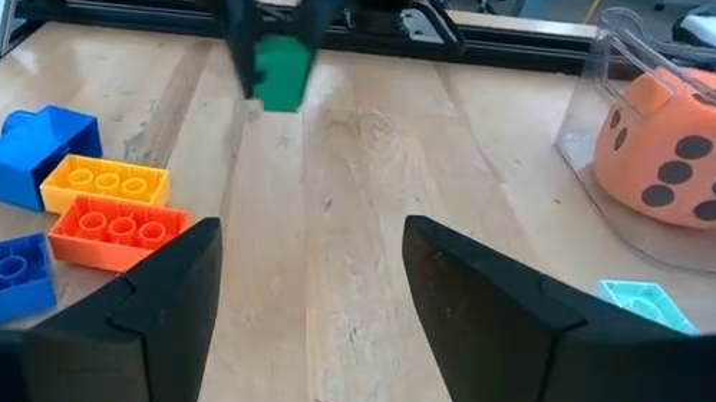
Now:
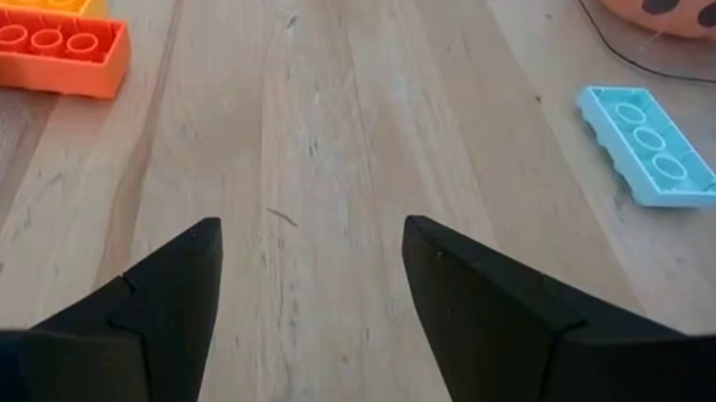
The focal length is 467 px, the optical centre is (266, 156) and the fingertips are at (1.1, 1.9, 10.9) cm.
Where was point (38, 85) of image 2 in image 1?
[110, 266]
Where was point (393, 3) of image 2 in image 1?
[417, 188]
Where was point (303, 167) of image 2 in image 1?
[345, 354]
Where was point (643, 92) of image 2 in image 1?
[655, 287]
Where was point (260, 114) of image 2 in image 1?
[304, 297]
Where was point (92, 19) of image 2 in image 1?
[161, 208]
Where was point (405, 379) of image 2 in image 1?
out of view
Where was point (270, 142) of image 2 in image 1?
[314, 327]
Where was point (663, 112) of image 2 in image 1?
[676, 309]
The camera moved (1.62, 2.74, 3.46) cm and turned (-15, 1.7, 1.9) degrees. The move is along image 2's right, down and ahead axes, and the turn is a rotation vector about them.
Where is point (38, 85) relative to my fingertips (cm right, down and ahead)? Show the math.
In image 1: (110, 266)
Lens distortion: small
With the camera's turn undone = (110, 266) rotated by (15, -1.7, -1.9) degrees = (101, 147)
Shift in x = 101 − 38 = 63 px
Pixels from centre = 101 − 266 = -165 px
Depth = (focal length × move right − pixels from centre × move ahead) / shift = (467 × 1.62 − (-165) × 3.46) / 63 = (756.54 − (-570.9)) / 63 = 1327.44 / 63 = 21.1 cm
Right of the camera = (x − centre x) × depth / focal length = (38 − 266) × 21.1 / 467 = -10.3 cm
Down from the camera = (y − centre y) × depth / focal length = (85 − 156) × 21.1 / 467 = -3.2 cm
From the fingertips = (right, down, depth) − fingertips = (-10.3, -3.2, 21.1) − (1.1, 1.9, 10.9) = (-11.4, -5.1, 10.2) cm
Would the fingertips close on that exact spot? no
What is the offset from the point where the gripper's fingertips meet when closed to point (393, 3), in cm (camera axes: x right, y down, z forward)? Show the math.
In image 1: (417, 188)
Lens distortion: small
With the camera's turn undone = (417, 188) rotated by (15, -1.7, -1.9) degrees = (403, 60)
Shift in y = 60 − 3 = 57 px
Pixels from centre = 60 − 156 = -96 px
Depth = (focal length × move down − pixels from centre × move ahead) / shift = (467 × 2.74 − (-96) × 3.46) / 57 = (1279.58 − (-332.16)) / 57 = 1611.74 / 57 = 28.3 cm
Right of the camera = (x − centre x) × depth / focal length = (393 − 266) × 28.3 / 467 = 7.7 cm
Down from the camera = (y − centre y) × depth / focal length = (3 − 156) × 28.3 / 467 = -9.3 cm
From the fingertips = (right, down, depth) − fingertips = (7.7, -9.3, 28.3) − (1.1, 1.9, 10.9) = (6.6, -11.2, 17.4) cm
Would the fingertips close on that exact spot? no
